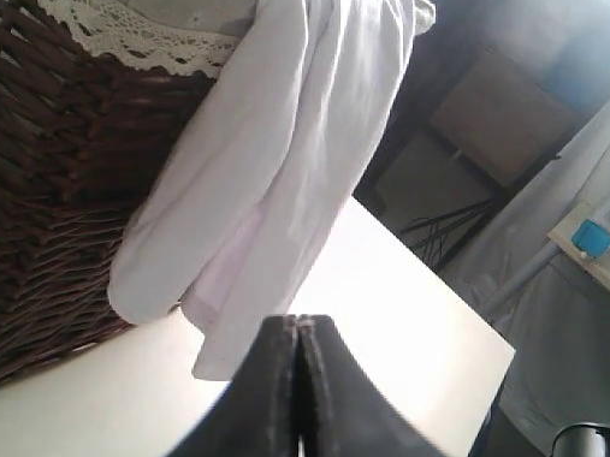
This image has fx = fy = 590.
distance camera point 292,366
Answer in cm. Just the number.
10
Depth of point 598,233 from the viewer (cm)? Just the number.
168
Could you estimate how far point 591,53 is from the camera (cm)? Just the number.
235
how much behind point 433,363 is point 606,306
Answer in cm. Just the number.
122
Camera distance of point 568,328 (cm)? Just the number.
220
